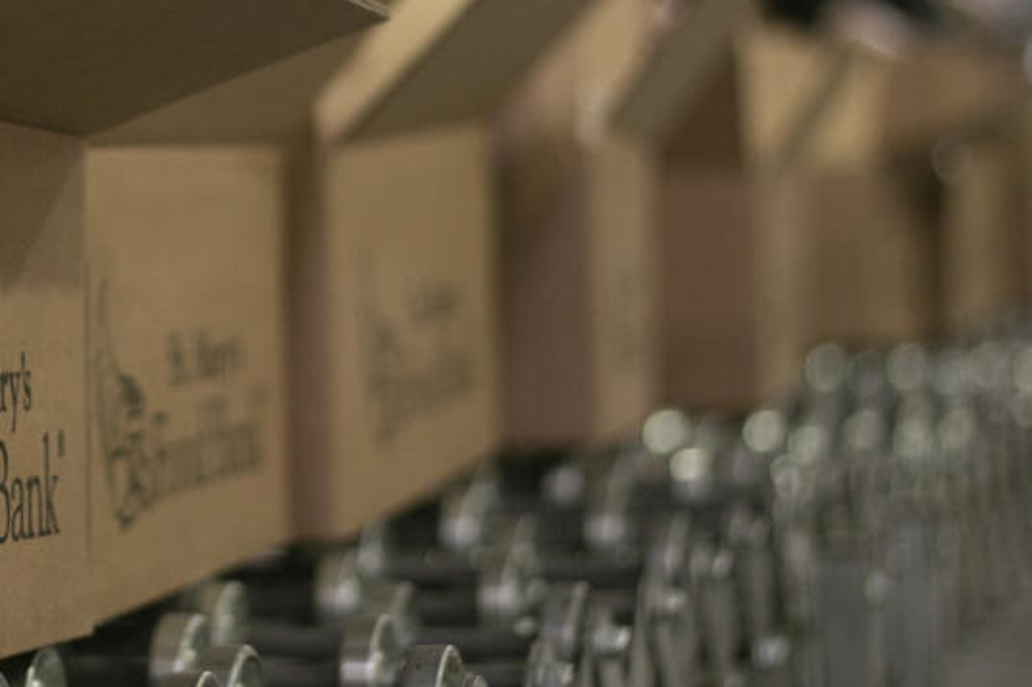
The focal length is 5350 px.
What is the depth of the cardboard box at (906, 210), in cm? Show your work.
Edges: (923, 41), (923, 336)
Actual size ~ 33.8 cm
Apparent size = 336 - 41 = 295 px
Distance = focal length * actual size / apparent size = 5350 * 33.8 / 295 = 613.0 cm
